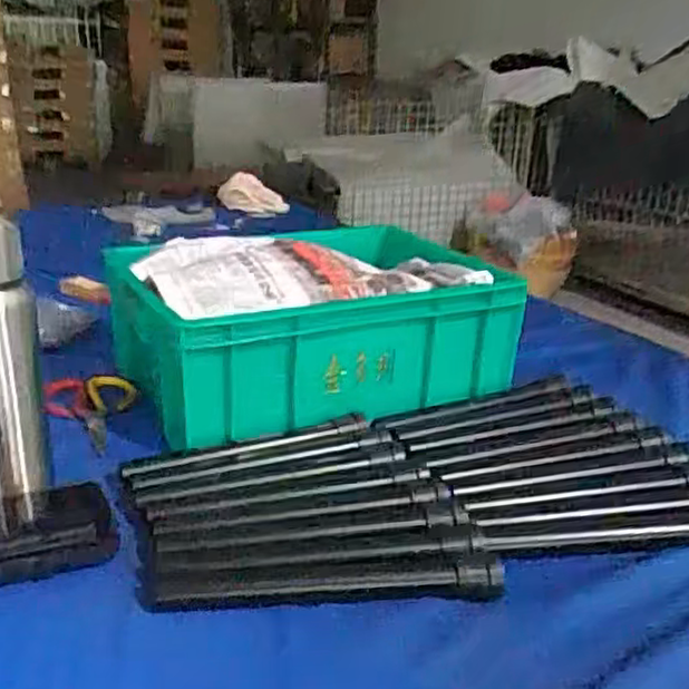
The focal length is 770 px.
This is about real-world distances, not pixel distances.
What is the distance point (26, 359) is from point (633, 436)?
57.2 centimetres

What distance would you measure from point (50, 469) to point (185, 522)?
157 mm

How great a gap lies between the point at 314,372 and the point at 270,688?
1.105 ft

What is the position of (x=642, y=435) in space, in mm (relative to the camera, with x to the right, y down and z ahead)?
(290, 90, 764)

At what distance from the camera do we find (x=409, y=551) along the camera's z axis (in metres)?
0.57

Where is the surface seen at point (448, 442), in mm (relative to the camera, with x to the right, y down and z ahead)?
(100, 95, 744)

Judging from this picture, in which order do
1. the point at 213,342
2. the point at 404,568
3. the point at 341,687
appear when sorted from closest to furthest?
the point at 341,687 < the point at 404,568 < the point at 213,342

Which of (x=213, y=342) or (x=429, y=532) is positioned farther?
(x=213, y=342)

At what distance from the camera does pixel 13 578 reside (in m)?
0.54

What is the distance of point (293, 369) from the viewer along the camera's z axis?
74.0cm

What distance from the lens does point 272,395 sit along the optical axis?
74.6 centimetres

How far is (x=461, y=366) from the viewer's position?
83.8 centimetres

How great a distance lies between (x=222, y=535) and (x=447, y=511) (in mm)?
186

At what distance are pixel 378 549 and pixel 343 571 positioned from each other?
0.04 metres

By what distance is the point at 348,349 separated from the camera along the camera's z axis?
2.503 feet

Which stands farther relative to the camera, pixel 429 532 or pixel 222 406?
pixel 222 406

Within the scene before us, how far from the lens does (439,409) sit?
2.612 feet

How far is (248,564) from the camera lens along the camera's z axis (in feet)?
1.81

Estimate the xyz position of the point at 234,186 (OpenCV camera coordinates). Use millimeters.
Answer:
(-253, -360, 1781)

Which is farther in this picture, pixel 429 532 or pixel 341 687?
pixel 429 532

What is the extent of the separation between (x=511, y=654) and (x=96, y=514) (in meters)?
0.34

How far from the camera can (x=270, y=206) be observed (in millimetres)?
1780

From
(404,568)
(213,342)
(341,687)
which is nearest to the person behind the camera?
(341,687)
